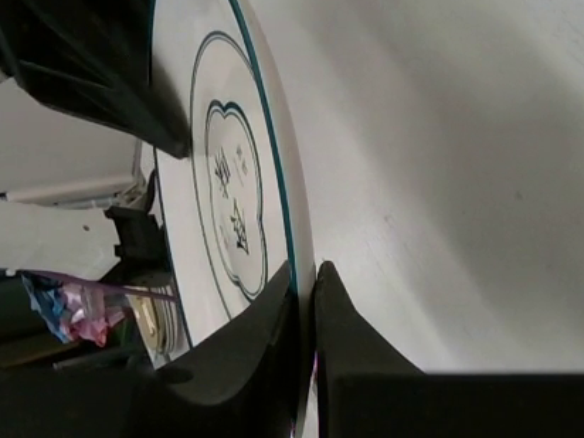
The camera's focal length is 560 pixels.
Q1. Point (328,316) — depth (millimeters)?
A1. approx. 101 mm

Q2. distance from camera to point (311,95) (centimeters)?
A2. approx. 47 cm

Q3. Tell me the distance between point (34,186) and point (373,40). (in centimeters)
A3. approx. 76 cm

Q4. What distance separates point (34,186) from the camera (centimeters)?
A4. approx. 96 cm

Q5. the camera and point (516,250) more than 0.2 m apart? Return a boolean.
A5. true

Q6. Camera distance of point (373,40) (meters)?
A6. approx. 0.39 m

